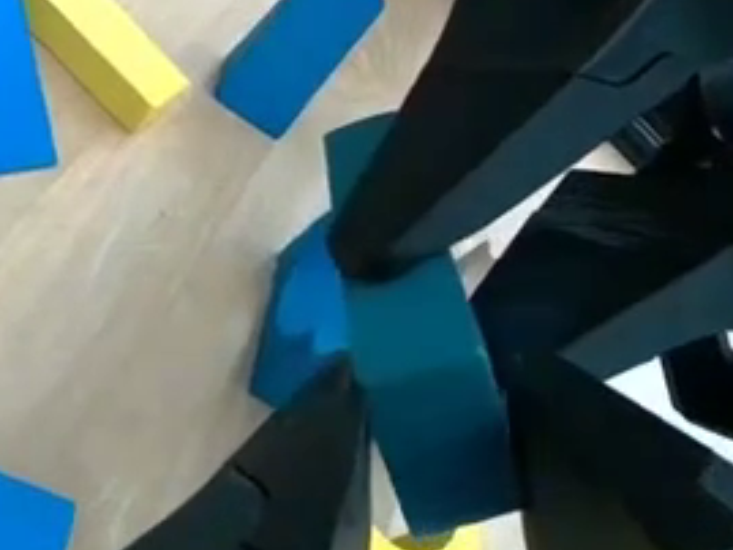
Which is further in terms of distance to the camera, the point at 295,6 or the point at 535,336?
the point at 295,6

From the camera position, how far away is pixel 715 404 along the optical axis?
19.9 cm

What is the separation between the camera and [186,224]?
27.7cm

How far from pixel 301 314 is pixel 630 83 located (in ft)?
0.545

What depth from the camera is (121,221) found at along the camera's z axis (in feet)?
0.847

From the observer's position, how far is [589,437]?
0.082 metres

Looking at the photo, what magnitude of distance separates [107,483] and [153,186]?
9.8 centimetres

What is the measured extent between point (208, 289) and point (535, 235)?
0.480 feet

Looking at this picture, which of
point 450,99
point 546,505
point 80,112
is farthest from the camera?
point 80,112

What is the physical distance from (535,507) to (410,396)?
0.017 m

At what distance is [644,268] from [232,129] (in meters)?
0.210

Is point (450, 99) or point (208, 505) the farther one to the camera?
point (450, 99)

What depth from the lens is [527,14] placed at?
0.117 metres

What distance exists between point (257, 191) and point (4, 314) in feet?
0.368

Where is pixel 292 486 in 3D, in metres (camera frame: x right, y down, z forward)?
(-0.006, 0.017, 0.072)

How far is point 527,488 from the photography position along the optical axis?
97mm

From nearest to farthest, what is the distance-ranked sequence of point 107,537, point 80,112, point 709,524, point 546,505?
1. point 709,524
2. point 546,505
3. point 107,537
4. point 80,112

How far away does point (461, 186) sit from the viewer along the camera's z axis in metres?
0.107

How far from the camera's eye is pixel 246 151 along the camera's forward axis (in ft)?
1.035

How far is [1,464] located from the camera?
20.0 centimetres

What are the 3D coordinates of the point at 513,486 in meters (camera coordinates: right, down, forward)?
(0.016, 0.023, 0.098)

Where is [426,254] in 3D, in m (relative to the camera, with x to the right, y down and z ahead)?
(0.007, -0.003, 0.108)

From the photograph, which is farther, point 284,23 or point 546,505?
point 284,23
